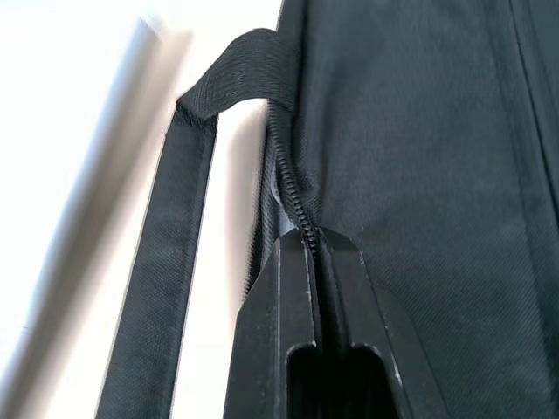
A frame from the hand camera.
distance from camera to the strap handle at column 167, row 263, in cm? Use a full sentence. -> From where the picture was taken, the strap handle at column 167, row 263 is about 11.1 centimeters away.
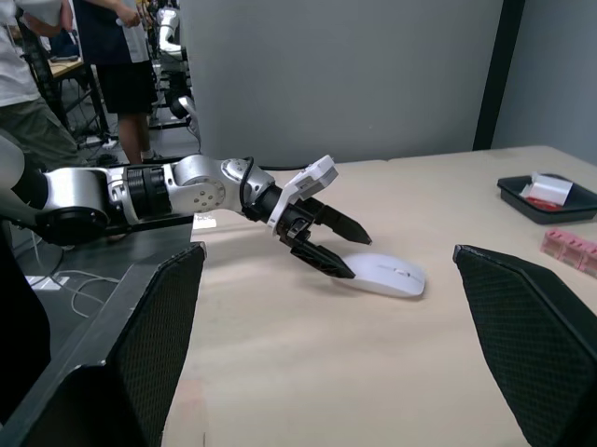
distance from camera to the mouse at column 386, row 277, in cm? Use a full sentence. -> From where the picture was taken, the mouse at column 386, row 277 is about 41.6 centimeters away.
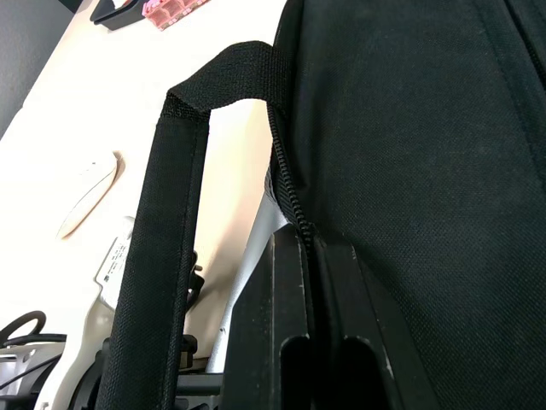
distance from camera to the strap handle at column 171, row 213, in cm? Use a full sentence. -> From where the picture was taken, the strap handle at column 171, row 213 is about 10.4 centimeters away.
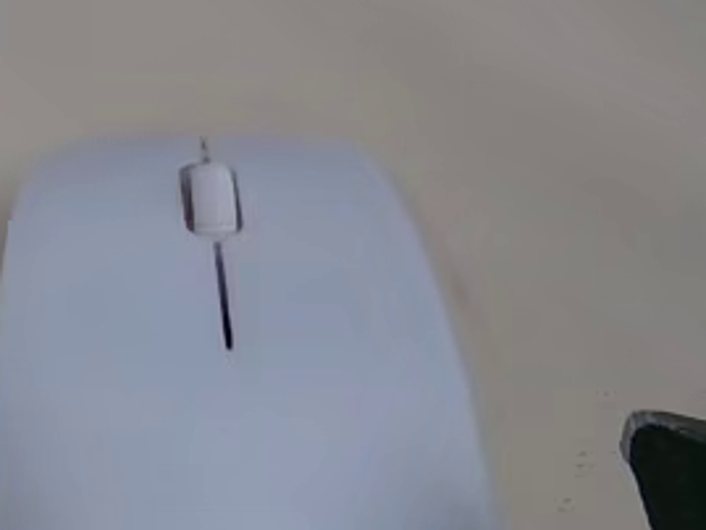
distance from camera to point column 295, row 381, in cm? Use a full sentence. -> From where the picture was taken, point column 295, row 381 is about 12.9 centimeters away.
